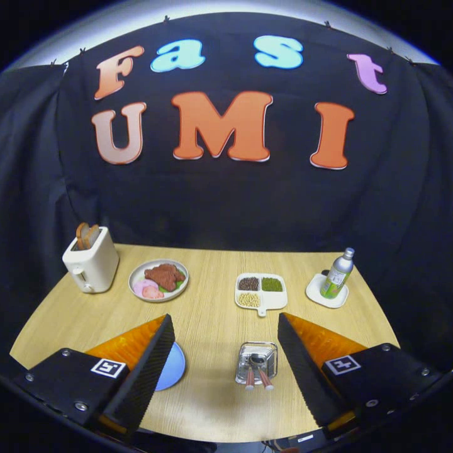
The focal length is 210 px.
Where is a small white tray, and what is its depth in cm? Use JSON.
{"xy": [272, 297], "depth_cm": 55.5}
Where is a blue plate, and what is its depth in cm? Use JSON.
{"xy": [177, 362], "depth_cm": 36.7}
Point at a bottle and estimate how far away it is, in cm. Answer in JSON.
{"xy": [341, 269], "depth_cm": 46.7}
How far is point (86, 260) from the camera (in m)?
0.487
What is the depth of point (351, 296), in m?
0.540
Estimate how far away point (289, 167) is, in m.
0.685
